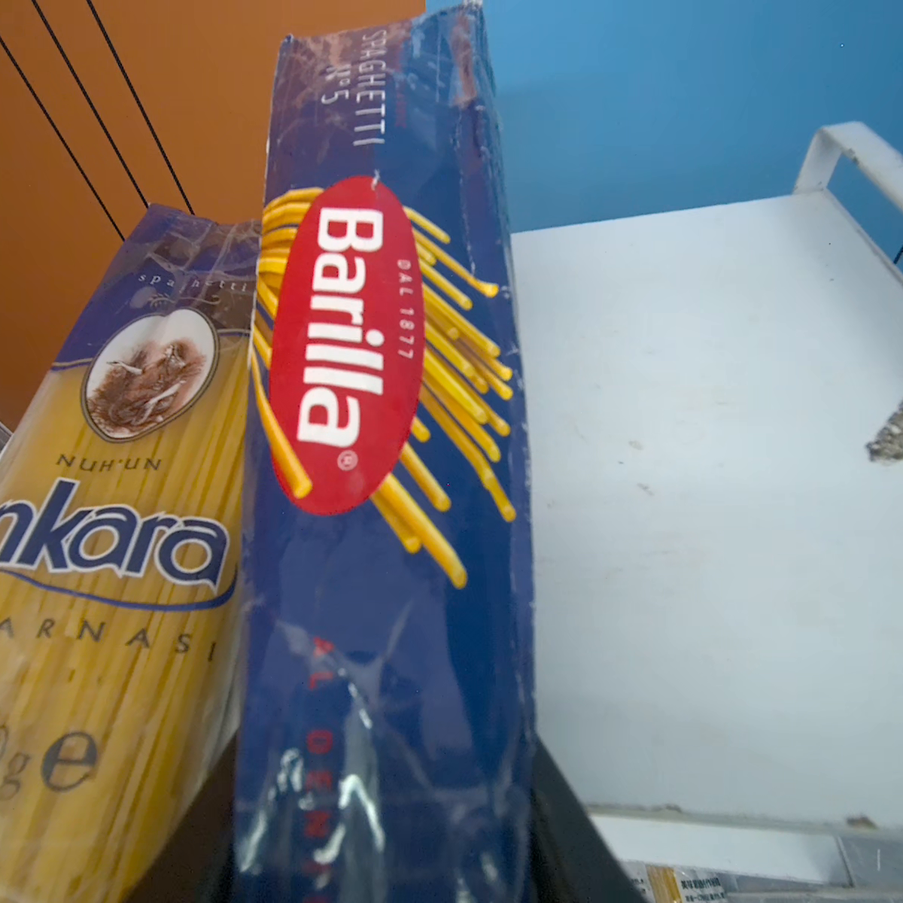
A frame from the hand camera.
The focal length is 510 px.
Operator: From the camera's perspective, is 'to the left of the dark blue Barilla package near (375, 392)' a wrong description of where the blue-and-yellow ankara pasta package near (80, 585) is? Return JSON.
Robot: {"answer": "no"}
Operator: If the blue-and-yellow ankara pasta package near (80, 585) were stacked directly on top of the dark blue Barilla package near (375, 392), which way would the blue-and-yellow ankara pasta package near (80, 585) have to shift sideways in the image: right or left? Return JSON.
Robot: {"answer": "right"}
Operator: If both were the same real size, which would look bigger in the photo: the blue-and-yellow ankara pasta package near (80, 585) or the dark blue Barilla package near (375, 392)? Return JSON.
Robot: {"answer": "the dark blue Barilla package"}
